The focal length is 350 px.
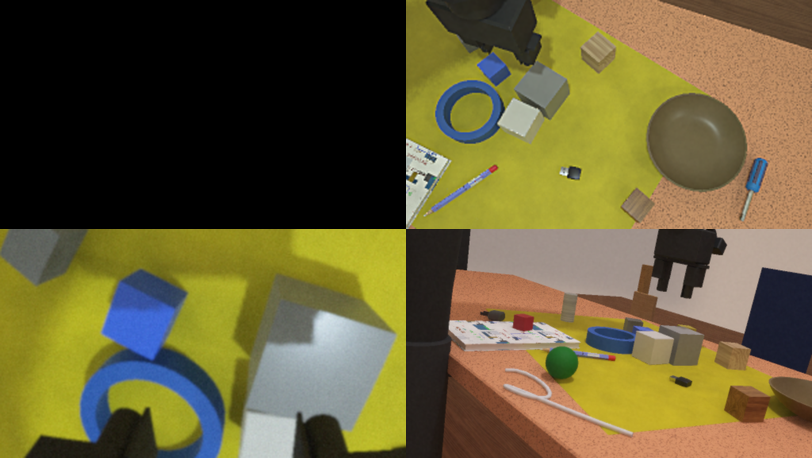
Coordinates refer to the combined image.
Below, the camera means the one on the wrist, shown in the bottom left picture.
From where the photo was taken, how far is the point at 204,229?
0.19m

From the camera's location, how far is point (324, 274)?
19.1 centimetres

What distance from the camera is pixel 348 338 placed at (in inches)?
5.72

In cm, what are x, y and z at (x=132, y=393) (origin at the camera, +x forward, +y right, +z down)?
(24.6, -5.1, 3.6)

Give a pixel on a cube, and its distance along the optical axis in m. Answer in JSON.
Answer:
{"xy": [316, 353], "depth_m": 0.151}

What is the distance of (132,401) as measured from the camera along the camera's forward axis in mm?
249

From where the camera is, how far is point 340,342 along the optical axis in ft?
0.48

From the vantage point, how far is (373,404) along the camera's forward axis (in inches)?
8.61

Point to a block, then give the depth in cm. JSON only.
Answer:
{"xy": [142, 312], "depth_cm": 18.3}

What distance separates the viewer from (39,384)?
10.20 inches

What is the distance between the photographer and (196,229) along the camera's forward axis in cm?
19.4
